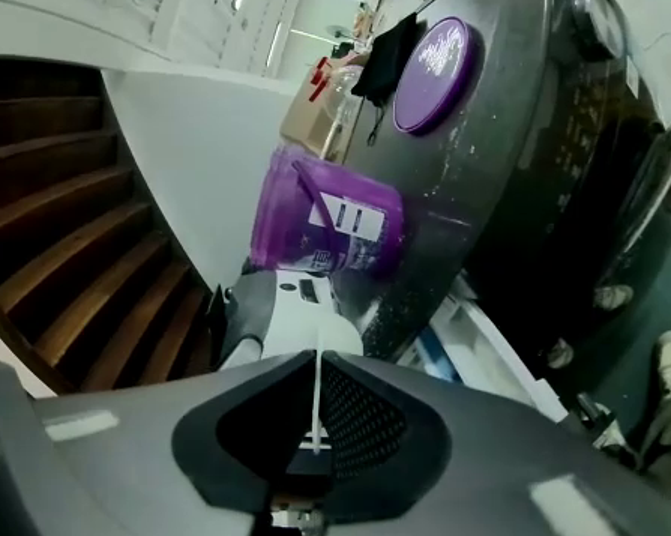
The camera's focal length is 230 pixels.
[request] Give the depth of point [233, 194] relative to the camera. Round it. Reply in plain English.
[reply] It's about 1.42 m away.
[request] Is point [200, 156] nearer the camera than point [332, 361] is? Answer yes or no.
[reply] no
[request] Give me the range from the camera to point [436, 301]. Round it. Reply in plain English.
[reply] Its depth is about 0.19 m.
[request] What distance is point [368, 284] from the camera at? Round it. Reply in plain English.
[reply] Looks like 0.32 m.
[request] Please tell me the depth of point [490, 93] as seen from the camera. Round it. Reply in plain English.
[reply] Close to 0.14 m.
